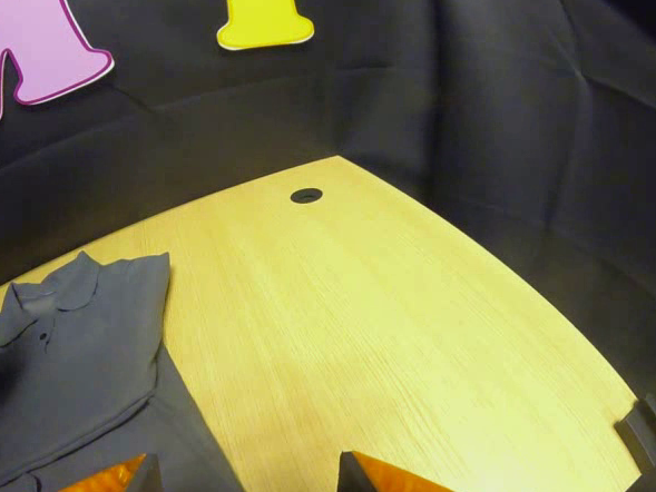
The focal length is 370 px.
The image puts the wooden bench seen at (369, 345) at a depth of 32.9 cm.
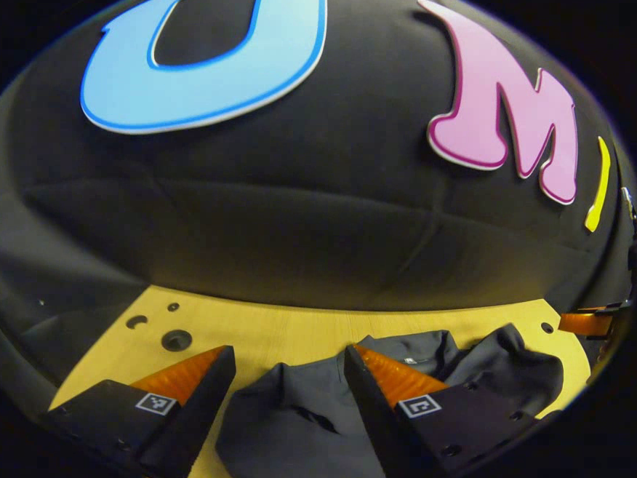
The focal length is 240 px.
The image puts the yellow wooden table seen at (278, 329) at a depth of 34.1 cm.
